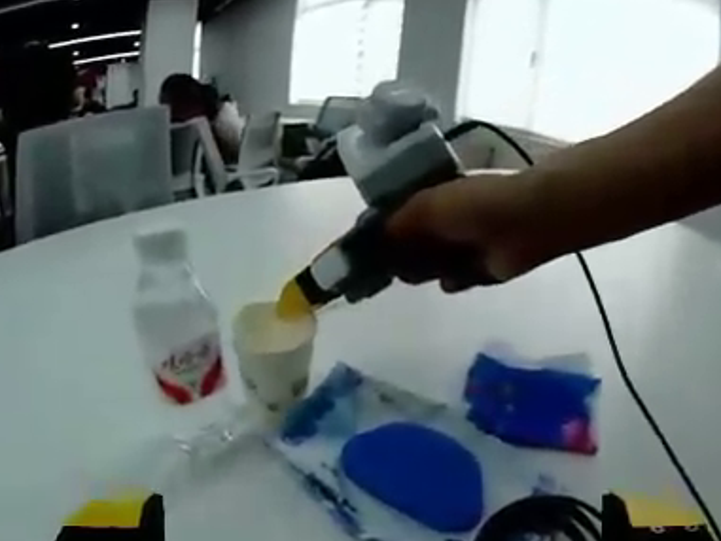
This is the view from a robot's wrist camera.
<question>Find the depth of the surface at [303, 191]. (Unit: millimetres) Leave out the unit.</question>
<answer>983</answer>
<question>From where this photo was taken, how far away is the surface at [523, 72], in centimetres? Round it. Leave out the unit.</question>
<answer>242</answer>
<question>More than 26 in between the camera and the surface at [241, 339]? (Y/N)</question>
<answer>N</answer>
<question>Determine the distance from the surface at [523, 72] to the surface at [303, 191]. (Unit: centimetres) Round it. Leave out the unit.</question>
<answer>226</answer>
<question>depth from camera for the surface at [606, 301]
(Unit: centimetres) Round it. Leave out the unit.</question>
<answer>53</answer>
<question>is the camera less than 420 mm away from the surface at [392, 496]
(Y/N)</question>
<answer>Y</answer>
